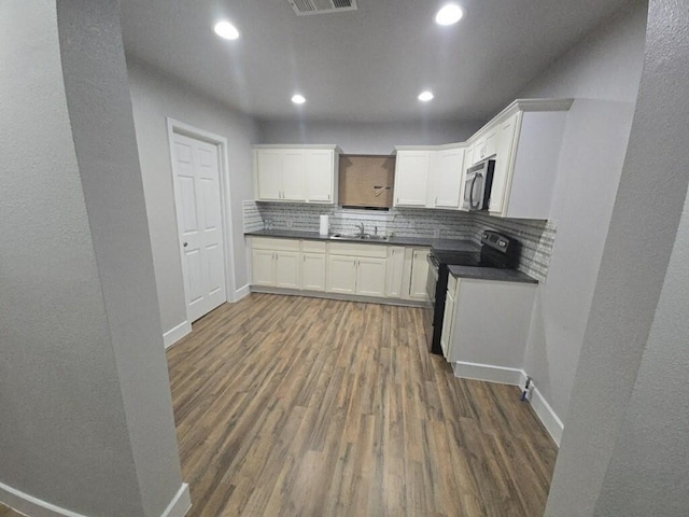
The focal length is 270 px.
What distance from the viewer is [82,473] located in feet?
3.56

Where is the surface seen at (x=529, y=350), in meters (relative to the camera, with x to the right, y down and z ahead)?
(1.47, 0.73, 2.13)

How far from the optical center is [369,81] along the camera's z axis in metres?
2.50

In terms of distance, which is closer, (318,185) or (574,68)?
(574,68)

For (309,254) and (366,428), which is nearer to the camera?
(366,428)

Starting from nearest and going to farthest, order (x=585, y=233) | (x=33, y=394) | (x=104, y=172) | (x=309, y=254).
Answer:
(x=104, y=172) → (x=33, y=394) → (x=585, y=233) → (x=309, y=254)

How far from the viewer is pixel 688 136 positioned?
1.66 feet

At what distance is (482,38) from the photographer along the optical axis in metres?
1.78

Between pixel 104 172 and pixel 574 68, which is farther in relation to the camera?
pixel 574 68

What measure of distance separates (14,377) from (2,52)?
116 centimetres

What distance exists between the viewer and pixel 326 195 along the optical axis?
3.98 metres

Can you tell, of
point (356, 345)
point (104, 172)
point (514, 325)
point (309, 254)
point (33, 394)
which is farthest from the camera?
point (309, 254)

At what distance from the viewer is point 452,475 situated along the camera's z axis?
1.47 m

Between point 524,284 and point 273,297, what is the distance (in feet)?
10.5

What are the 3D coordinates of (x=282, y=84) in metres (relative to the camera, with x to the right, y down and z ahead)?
(-0.61, -1.72, 2.65)

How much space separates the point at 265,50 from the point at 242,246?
2.55 meters

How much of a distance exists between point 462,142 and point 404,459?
3448mm

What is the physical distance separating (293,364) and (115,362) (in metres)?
1.67

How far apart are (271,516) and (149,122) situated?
2.94 m

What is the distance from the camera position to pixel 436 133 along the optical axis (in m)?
3.81

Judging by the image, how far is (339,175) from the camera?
4.26 m

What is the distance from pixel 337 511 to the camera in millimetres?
1285

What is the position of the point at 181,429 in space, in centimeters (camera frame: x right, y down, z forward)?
(-105, 110, 172)
